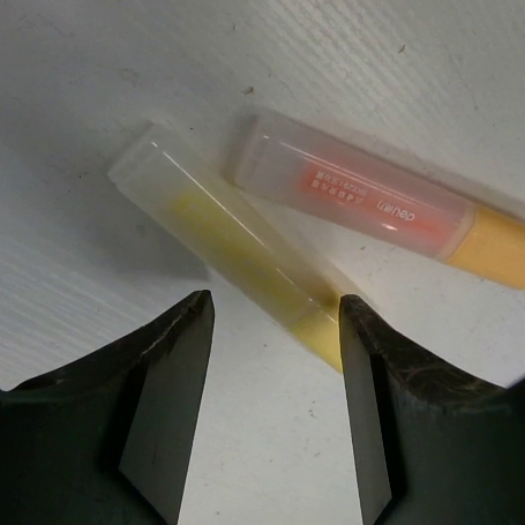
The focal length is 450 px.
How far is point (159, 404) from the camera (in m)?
0.10
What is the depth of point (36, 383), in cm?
7.5
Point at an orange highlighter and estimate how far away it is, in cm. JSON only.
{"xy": [391, 202], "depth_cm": 13.9}
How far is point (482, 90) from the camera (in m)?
0.14
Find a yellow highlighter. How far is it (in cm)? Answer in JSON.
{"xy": [231, 242], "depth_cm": 14.2}
